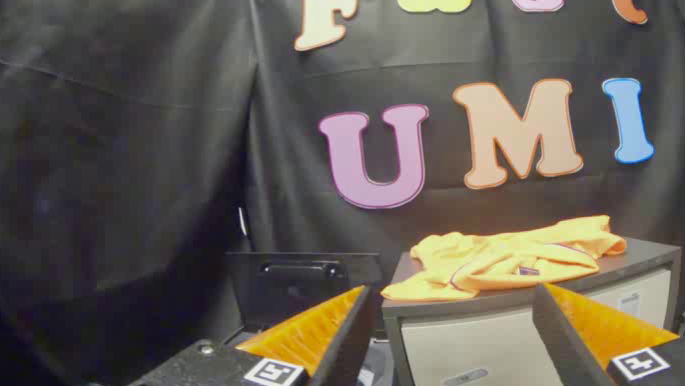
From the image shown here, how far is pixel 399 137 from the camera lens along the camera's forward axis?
2.732 ft

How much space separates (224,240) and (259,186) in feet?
0.67

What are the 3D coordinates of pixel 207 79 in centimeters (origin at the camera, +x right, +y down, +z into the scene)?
(-40.8, -33.3, 82.0)

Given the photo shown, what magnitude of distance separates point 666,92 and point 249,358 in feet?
3.93

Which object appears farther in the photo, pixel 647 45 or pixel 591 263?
pixel 647 45

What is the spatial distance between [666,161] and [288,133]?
116.2 centimetres

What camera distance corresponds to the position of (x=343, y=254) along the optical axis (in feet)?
2.11

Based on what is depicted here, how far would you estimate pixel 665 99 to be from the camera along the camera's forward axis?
23.42 inches

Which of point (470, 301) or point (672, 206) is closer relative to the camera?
point (470, 301)

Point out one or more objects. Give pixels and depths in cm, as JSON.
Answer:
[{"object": "cabinet", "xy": [498, 384], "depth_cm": 30.1}]

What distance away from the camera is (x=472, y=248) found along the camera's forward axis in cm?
44.6

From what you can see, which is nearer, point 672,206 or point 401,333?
point 401,333

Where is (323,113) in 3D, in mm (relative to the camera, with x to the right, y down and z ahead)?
(-63, -252, 909)

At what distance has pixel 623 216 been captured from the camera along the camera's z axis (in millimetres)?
674

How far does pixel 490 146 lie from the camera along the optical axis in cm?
75.9

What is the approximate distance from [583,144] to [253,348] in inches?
36.44

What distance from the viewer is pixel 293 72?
0.92 m

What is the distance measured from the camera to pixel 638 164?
653 millimetres
